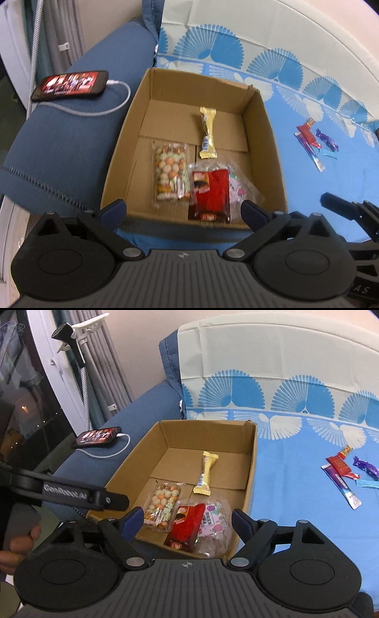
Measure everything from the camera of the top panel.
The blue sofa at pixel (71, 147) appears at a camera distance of 8.8 inches.
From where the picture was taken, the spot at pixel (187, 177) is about 12.9 inches away.
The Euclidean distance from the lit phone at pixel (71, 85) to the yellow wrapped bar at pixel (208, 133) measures 11.7 inches.
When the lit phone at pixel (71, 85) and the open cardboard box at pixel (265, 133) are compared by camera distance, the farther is the open cardboard box.
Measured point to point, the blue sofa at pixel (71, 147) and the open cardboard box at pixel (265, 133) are 14.3 inches apart.
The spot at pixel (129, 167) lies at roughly 13.1 inches from the camera.
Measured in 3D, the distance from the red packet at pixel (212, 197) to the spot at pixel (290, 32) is 26.4 inches.
